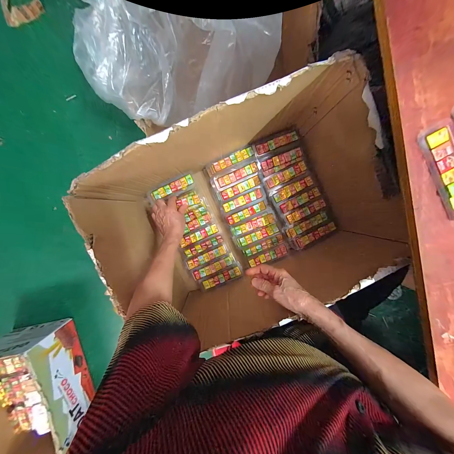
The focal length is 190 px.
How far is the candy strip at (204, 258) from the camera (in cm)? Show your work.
Opposite edges: (187, 266), (226, 249)
True size ≈ 13.2 cm
Apparent size = √((226 - 187)² + (266 - 249)²) = 43 px
Distance from the camera = focal length · true size / apparent size = 190 · 13.2 / 43 = 58.3 cm
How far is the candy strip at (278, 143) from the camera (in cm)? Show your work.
Opposite edges: (254, 150), (297, 133)
True size ≈ 12.9 cm
Apparent size = √((297 - 254)² + (150 - 133)²) = 46 px
Distance from the camera = focal length · true size / apparent size = 190 · 12.9 / 46 = 53.3 cm
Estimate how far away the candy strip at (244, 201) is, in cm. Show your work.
Opposite edges: (222, 209), (261, 192)
True size ≈ 12.9 cm
Apparent size = √((261 - 222)² + (209 - 192)²) = 43 px
Distance from the camera = focal length · true size / apparent size = 190 · 12.9 / 43 = 57.0 cm
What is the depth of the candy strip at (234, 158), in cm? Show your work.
Opposite edges: (210, 169), (253, 150)
True size ≈ 13.2 cm
Apparent size = √((253 - 210)² + (169 - 150)²) = 47 px
Distance from the camera = focal length · true size / apparent size = 190 · 13.2 / 47 = 53.4 cm
